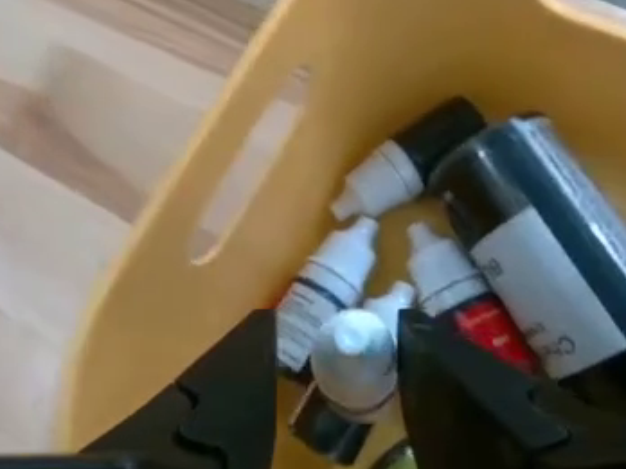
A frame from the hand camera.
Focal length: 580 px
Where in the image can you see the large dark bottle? [565, 266]
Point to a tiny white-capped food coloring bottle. [353, 347]
